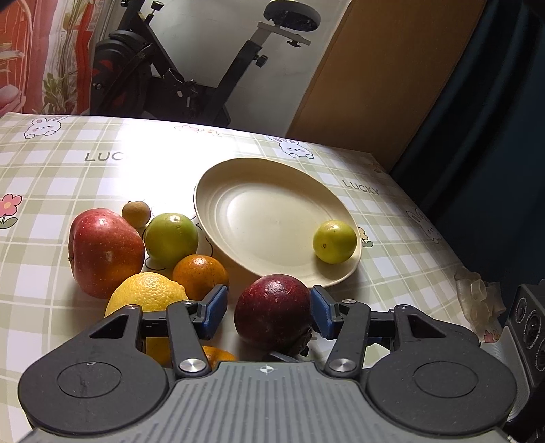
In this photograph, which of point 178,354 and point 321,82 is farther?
point 321,82

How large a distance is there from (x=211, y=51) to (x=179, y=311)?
4.339ft

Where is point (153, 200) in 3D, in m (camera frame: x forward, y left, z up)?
(0.253, 0.122, 0.032)

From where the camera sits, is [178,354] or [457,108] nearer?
[178,354]

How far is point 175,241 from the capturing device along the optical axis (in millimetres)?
185

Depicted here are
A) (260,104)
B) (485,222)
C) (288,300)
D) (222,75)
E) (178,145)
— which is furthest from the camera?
(260,104)

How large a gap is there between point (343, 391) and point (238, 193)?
10.49 inches

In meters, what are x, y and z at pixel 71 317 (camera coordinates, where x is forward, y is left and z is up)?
(0.141, 0.148, -0.066)

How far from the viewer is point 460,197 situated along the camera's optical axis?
460 mm

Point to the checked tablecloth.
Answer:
(51,191)

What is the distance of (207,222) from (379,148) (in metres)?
0.582

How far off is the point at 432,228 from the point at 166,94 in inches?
42.16

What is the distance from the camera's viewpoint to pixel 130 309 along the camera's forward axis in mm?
89

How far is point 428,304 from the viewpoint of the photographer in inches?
11.60

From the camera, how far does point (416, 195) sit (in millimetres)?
601

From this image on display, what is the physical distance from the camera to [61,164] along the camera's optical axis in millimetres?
233

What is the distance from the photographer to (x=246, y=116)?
4.207ft

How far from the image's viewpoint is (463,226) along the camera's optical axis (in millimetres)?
450

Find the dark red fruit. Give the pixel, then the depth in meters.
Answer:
(274, 312), 0.143 meters
